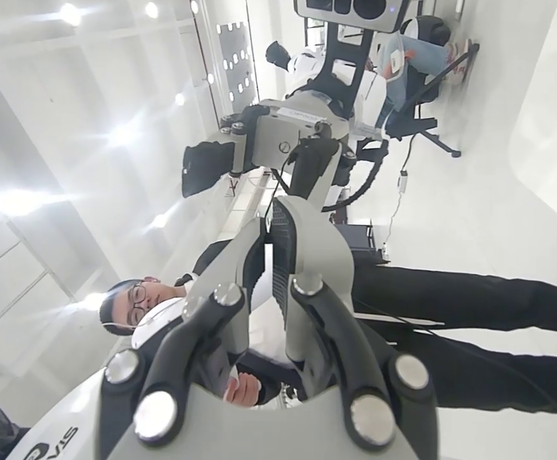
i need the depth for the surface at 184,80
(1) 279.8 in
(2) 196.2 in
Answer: (2)
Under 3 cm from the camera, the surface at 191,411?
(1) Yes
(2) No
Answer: (2)
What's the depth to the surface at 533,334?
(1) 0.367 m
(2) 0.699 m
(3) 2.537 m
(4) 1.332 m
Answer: (4)
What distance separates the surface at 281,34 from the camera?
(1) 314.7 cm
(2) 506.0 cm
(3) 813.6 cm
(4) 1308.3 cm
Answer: (2)
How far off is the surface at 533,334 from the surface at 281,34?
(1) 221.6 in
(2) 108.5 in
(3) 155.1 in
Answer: (1)
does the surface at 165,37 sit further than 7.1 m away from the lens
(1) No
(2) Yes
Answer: (1)
